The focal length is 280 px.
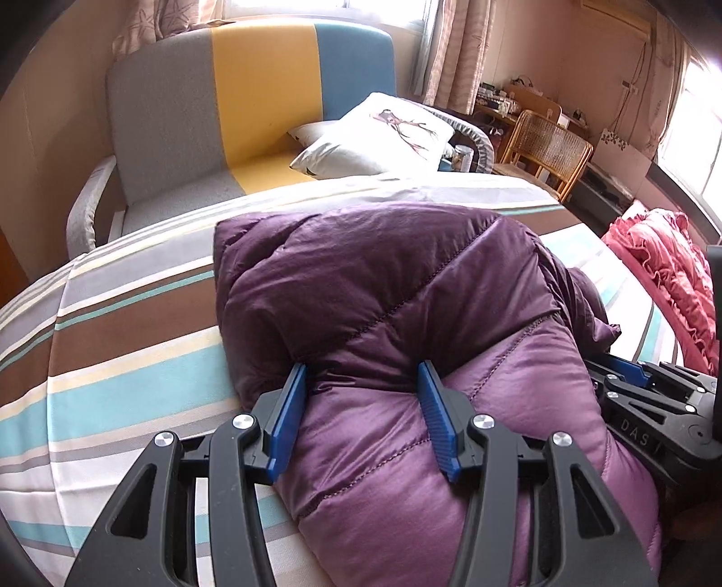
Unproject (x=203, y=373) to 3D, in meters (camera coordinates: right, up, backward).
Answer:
(-0.103, -0.047, -0.157)

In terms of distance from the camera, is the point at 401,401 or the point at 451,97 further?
the point at 451,97

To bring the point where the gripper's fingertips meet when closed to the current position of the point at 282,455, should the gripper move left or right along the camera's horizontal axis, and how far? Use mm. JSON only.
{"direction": "left", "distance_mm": 24}

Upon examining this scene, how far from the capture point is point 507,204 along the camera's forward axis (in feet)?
1.202

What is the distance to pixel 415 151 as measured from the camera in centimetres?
62.3

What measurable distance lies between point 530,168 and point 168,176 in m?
1.668

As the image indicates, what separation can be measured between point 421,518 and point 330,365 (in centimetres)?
7.0

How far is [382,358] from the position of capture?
11.4 centimetres

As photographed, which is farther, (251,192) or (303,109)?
(303,109)

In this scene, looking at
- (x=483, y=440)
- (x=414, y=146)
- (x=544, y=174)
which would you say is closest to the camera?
(x=483, y=440)

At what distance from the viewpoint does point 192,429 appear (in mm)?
132

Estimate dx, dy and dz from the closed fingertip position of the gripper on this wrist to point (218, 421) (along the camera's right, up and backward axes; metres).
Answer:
(-0.084, -0.037, -0.009)

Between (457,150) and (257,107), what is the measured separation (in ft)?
2.224

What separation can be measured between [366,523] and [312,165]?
2.145 ft

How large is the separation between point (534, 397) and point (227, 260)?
0.160 m

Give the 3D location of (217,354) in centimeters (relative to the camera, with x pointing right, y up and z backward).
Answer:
(-9.6, -3.6, -16.7)

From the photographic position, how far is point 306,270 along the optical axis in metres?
0.119

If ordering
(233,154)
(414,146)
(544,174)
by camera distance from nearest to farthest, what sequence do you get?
(414,146)
(233,154)
(544,174)

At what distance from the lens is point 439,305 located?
11.9cm

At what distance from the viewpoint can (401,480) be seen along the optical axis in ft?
0.249

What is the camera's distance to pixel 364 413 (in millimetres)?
100

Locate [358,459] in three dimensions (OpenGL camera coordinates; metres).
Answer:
(0.000, -0.054, -0.084)

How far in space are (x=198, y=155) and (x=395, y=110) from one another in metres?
0.634

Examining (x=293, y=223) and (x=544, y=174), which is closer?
(x=293, y=223)

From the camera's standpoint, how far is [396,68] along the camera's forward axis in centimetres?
106.0

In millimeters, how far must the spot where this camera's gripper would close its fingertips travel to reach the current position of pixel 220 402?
91

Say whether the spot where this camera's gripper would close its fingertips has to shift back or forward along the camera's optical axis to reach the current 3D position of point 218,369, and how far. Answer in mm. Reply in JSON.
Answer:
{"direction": "forward", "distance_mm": 30}
